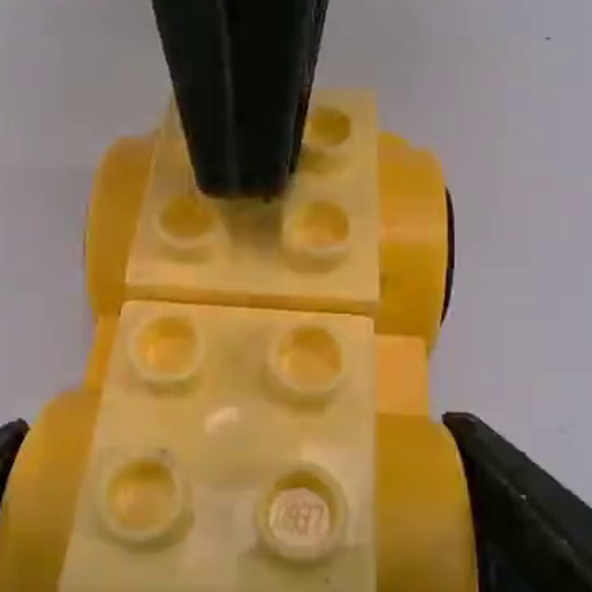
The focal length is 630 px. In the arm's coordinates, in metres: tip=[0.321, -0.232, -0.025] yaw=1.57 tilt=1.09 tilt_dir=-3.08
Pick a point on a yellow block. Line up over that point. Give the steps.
Yellow block: at (227, 492)
Spot straight below the gripper: (238, 452)
Offset right in the image ≈ 0.003 m
Offset up in the image ≈ -0.012 m
Image right, in the arm's axes = (cos(yaw), sin(yaw)) = (cos(1.57), sin(1.57)) = (0.001, 1.000)
Image up, in the arm's axes = (-sin(yaw), cos(yaw)) = (-1.000, 0.001)
Move = offset right · image right + offset up · image up = 0.003 · (0.001, 1.000) + (-0.012) · (-1.000, 0.001) = (0.012, 0.003) m
Target = tip + move = (0.321, -0.232) + (0.012, 0.003) = (0.333, -0.229) m
Length of the move = √(0.012² + 0.003²) = 0.012 m
Lined up already (within 0.02 m)? 0.012 < 0.02, so yes
